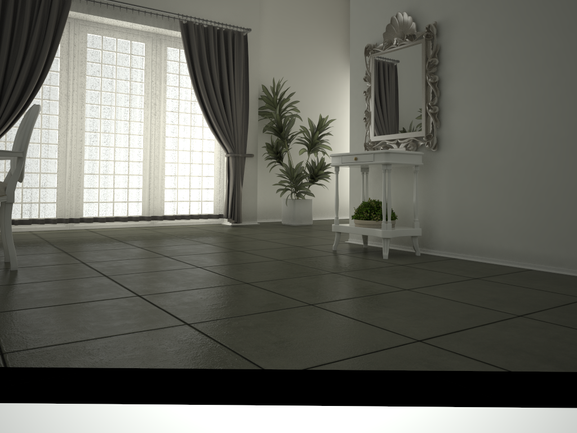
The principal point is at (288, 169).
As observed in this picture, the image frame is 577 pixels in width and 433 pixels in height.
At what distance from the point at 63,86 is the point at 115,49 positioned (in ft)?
2.47

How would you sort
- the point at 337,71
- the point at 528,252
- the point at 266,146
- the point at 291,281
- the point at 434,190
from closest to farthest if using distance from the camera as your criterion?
the point at 291,281, the point at 528,252, the point at 434,190, the point at 266,146, the point at 337,71

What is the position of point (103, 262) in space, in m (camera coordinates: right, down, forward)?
(-1.26, 0.63, 3.39)

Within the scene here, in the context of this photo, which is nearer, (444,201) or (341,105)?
(444,201)

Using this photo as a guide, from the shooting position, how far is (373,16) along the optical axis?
15.0ft

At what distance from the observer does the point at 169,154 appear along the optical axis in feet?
20.4

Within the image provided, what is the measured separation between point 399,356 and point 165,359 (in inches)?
28.3

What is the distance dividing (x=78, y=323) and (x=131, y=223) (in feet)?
14.7

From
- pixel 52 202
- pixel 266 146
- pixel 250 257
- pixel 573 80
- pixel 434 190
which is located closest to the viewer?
pixel 573 80

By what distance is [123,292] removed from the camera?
245cm

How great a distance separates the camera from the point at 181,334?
69.3 inches

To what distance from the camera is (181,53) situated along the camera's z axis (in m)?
6.36

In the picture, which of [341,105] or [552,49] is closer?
[552,49]

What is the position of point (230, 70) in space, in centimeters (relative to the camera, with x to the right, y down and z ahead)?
(-75, -129, 649)

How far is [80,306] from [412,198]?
2781mm

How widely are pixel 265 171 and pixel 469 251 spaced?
164 inches

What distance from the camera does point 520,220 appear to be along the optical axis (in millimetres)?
3341

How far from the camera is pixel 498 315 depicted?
6.76 ft

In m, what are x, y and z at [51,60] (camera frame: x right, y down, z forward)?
(-2.53, -1.16, 5.31)

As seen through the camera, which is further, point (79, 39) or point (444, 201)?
point (79, 39)

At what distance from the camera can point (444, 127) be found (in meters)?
3.88

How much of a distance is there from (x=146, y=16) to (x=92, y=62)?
0.95 m

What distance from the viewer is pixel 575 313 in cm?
210
